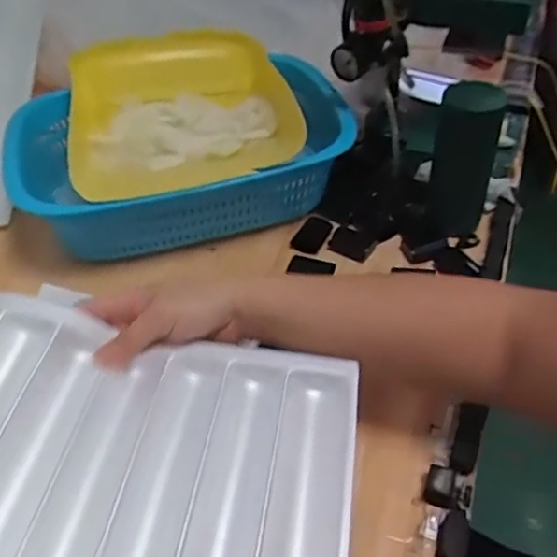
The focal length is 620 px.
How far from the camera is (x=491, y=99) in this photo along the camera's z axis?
23.96 inches

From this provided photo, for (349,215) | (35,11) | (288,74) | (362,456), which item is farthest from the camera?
(35,11)

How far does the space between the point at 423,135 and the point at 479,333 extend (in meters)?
0.389

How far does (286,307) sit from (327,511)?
0.505 feet

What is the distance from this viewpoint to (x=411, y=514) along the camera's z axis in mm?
483

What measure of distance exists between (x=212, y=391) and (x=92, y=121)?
465mm

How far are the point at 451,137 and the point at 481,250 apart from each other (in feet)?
0.459

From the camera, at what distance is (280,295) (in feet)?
1.529

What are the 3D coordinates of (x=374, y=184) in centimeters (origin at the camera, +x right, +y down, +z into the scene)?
(11.8, -11.6, 75.8)

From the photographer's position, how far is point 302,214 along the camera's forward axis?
728mm

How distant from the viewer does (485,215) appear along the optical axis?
72.2 centimetres

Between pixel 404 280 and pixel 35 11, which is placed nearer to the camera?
pixel 404 280

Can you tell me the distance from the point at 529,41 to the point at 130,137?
71.3cm

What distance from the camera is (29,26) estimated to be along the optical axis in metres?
0.925

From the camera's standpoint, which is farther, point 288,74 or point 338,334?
point 288,74

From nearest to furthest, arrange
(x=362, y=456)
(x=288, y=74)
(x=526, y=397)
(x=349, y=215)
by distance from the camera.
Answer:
1. (x=526, y=397)
2. (x=362, y=456)
3. (x=349, y=215)
4. (x=288, y=74)

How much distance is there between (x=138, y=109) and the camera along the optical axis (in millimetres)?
788

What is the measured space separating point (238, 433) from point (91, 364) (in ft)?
0.399

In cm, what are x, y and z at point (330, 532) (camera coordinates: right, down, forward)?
(3.8, 18.5, 45.3)

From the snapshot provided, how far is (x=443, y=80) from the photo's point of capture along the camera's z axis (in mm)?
934

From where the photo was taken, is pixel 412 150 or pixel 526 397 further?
pixel 412 150

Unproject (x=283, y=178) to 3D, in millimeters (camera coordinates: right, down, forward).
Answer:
(6, -108, 663)

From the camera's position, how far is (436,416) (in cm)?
52.6
